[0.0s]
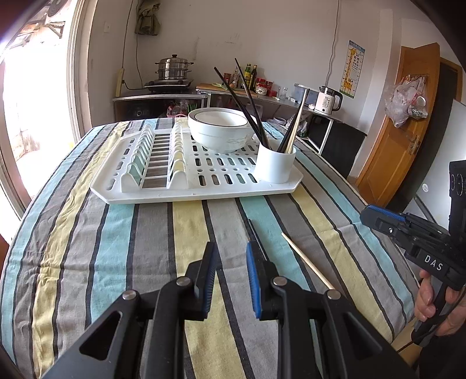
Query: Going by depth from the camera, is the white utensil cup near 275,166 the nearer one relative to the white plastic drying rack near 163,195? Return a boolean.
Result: false
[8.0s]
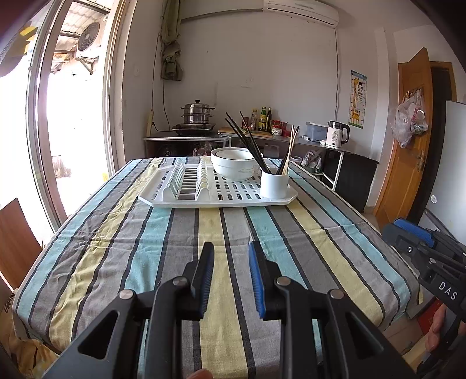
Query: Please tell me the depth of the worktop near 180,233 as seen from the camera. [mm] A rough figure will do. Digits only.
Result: 305
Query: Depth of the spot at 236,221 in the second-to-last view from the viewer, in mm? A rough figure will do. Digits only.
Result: 249
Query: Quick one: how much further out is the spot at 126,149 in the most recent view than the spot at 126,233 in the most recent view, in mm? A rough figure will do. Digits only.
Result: 872
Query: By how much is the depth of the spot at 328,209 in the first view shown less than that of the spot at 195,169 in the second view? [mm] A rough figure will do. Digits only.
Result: 284
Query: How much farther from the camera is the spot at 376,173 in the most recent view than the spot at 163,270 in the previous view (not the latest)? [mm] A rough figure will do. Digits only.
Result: 1405
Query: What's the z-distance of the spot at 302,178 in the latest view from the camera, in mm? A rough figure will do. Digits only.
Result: 605
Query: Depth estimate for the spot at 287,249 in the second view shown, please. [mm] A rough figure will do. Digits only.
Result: 285
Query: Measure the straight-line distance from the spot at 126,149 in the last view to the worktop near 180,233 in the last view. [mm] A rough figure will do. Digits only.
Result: 1187
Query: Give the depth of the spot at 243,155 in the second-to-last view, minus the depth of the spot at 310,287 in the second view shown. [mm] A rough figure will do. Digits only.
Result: 182
